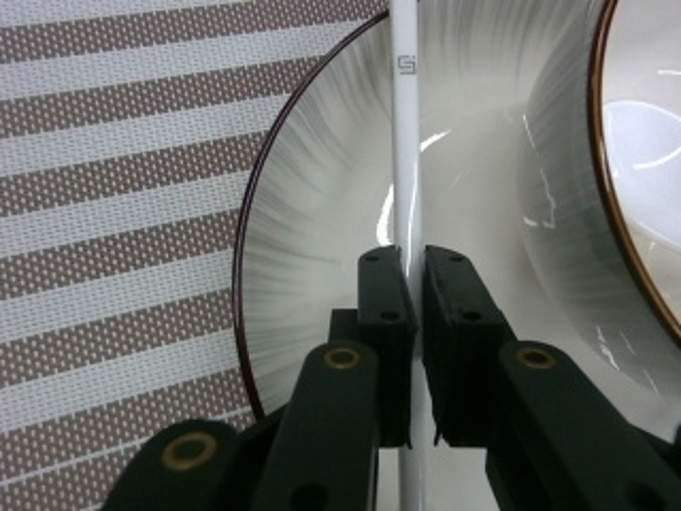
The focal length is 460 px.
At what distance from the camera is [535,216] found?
0.101m

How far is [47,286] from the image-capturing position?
0.432ft

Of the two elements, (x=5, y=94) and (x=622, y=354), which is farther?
(x=5, y=94)

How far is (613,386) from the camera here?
0.137 metres

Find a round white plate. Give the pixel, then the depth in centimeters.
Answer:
(318, 213), 13.0 centimeters

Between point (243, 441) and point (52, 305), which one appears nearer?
point (243, 441)

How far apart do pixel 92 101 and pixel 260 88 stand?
4.9 cm

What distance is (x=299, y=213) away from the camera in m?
0.125

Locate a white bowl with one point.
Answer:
(573, 245)

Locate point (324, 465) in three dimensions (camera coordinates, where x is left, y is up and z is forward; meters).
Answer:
(0.002, -0.023, 0.052)

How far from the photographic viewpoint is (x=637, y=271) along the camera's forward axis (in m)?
0.072

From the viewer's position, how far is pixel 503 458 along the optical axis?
7.0 cm

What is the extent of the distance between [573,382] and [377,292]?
0.119ft

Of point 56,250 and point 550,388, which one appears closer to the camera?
point 550,388

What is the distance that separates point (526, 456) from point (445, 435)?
0.018 m

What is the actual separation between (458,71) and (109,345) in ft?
0.433

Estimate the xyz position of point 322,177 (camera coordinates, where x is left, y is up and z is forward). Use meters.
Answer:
(0.005, 0.022, 0.130)

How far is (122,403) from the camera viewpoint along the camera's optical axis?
5.08 inches

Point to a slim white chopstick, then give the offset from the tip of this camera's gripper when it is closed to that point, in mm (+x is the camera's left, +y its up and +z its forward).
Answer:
[405, 160], offset (4, 27, -17)

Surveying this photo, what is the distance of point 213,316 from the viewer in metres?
0.135
